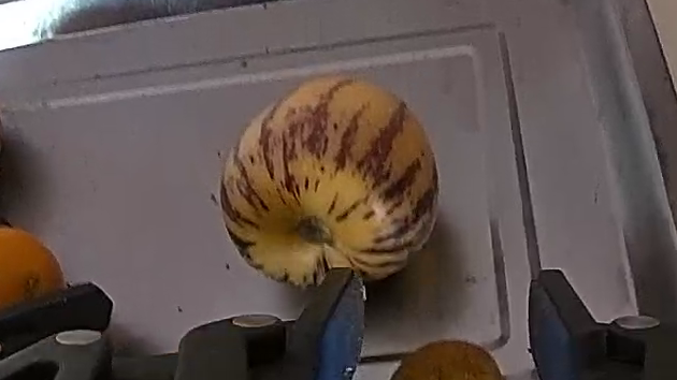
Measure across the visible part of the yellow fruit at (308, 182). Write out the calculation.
Physical size ≈ 5.1 cm
Edge pixels: (220, 191), (435, 170)
Apparent size = √((435 - 220)² + (191 - 170)²) = 216 px
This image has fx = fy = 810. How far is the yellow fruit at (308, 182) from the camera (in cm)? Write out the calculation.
Distance from the camera = focal length × physical size / apparent size = 810 × 5.1 / 216 = 19.1 cm
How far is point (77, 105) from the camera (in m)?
0.265
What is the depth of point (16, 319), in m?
0.163
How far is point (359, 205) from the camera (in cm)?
17.7
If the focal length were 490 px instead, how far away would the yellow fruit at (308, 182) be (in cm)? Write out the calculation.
Distance from the camera = focal length × physical size / apparent size = 490 × 5.1 / 216 = 11.6 cm
